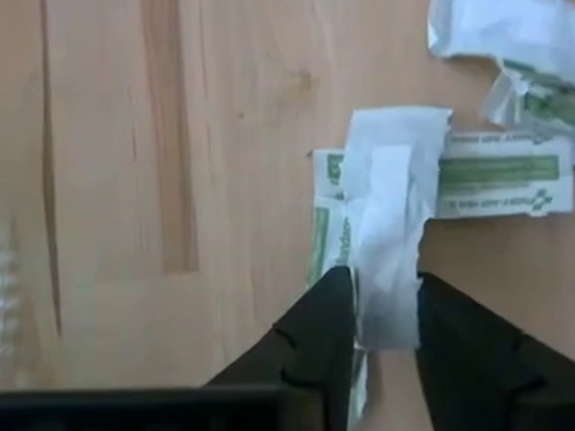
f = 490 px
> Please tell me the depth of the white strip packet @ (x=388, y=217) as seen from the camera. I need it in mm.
Measured from the camera, the white strip packet @ (x=388, y=217) is 105 millimeters away.
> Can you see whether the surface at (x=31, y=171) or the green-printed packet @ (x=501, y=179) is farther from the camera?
Of the two, the surface at (x=31, y=171) and the green-printed packet @ (x=501, y=179), the farther is the surface at (x=31, y=171).
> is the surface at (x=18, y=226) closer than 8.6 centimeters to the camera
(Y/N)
N.
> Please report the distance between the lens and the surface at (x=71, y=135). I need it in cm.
The estimated depth of the surface at (x=71, y=135) from the camera is 14.9 centimeters.
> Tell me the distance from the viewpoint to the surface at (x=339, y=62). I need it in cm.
Measured from the camera, the surface at (x=339, y=62) is 12.7 centimeters away.
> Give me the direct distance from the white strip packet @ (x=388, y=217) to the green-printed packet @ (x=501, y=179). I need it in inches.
Going straight from the white strip packet @ (x=388, y=217) to the green-printed packet @ (x=501, y=179) covers 1.1 inches.
